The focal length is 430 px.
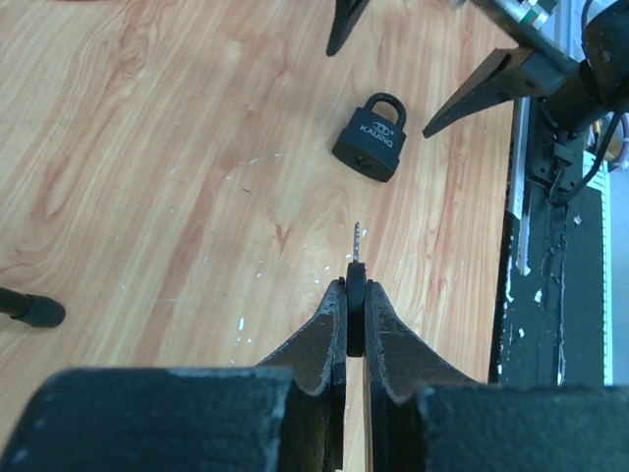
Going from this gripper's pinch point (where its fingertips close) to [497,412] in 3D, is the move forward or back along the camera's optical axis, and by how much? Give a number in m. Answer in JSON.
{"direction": "back", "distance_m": 0.117}

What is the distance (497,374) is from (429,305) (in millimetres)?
86

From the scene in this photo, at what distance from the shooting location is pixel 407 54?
1.461 feet

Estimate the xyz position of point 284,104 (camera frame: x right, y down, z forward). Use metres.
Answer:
(-0.026, -0.117, 0.385)

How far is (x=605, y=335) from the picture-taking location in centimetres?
39.1

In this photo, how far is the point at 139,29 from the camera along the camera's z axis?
14.66 inches

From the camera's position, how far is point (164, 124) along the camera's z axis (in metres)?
0.350

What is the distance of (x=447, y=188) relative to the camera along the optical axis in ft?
1.319

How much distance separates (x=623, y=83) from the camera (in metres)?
0.365

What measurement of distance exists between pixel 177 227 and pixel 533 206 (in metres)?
0.344

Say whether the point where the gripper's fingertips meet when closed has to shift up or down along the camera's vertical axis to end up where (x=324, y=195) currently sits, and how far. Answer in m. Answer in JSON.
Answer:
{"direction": "up", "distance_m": 0.054}

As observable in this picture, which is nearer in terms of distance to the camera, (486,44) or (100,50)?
(100,50)

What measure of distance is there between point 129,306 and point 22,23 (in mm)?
235

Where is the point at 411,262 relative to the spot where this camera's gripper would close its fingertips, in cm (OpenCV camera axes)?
(7.0, 0.4, 21.8)

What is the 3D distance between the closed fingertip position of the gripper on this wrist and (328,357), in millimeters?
67

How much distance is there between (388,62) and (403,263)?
0.704 feet

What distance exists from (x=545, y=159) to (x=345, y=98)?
0.755ft

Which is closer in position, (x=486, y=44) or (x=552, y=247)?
(x=552, y=247)

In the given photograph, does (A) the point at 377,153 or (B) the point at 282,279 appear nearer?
(B) the point at 282,279

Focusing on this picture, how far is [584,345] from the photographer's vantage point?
0.381 m

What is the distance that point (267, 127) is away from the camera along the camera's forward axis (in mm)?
373

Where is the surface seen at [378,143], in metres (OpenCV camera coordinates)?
(0.056, -0.080, 0.364)

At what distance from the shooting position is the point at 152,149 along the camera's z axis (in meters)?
0.341

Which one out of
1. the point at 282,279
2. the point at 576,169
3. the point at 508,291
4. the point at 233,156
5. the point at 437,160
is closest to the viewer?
the point at 282,279

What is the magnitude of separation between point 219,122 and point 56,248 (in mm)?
152

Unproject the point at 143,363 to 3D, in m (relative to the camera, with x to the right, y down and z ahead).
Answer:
(-0.112, 0.084, 0.293)

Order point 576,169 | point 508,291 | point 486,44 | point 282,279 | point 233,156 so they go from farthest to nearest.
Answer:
point 486,44
point 576,169
point 508,291
point 233,156
point 282,279
